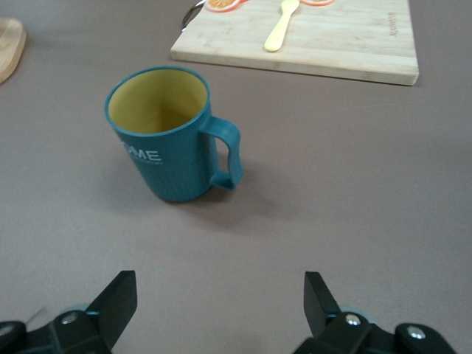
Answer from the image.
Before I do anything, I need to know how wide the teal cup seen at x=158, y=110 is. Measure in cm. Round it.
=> 8 cm.
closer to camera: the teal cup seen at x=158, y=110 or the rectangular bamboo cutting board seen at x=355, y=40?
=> The teal cup.
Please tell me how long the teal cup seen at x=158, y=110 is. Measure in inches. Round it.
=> 5 in.
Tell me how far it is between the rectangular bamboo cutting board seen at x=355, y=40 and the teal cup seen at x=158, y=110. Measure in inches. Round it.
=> 12 in.
